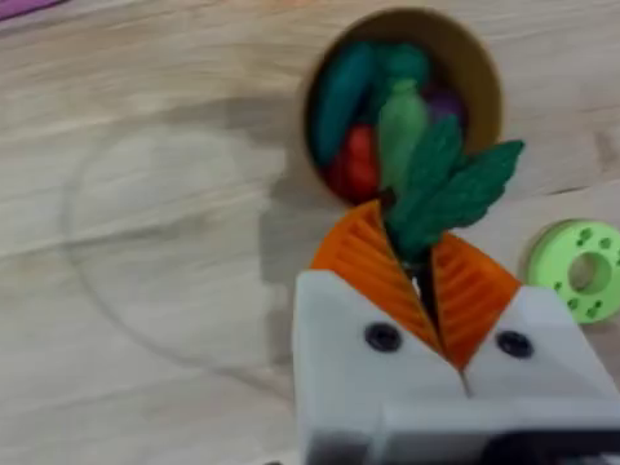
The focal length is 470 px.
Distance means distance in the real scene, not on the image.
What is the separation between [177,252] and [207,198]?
0.182ft

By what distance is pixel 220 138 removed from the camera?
1.385 feet

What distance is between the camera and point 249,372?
16.45 inches

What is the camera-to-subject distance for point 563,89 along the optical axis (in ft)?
1.49

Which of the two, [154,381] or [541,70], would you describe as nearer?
[154,381]

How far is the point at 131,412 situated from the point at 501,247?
366 millimetres

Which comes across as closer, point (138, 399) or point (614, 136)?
point (138, 399)

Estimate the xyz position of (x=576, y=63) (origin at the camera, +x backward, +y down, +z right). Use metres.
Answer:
(-0.455, -0.156, 0.246)

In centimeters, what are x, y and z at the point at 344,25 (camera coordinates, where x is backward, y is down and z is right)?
(-43.4, -18.9, 3.1)

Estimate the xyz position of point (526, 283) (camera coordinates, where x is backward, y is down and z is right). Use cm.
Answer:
(-44.5, 4.7, 19.7)

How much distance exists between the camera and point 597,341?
0.45 meters

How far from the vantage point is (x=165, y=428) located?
1.340 feet

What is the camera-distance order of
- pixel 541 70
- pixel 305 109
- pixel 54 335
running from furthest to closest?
pixel 541 70
pixel 54 335
pixel 305 109

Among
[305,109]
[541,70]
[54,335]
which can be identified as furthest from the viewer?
[541,70]

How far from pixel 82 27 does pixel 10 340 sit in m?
0.29

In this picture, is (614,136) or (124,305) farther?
(614,136)

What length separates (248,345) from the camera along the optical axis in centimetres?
41.9

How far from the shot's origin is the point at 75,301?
0.41 metres

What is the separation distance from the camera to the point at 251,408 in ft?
1.37

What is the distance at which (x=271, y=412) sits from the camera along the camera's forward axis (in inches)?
16.48

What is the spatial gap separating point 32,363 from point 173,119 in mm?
250

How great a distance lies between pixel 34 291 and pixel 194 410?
177mm

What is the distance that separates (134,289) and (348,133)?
231 millimetres
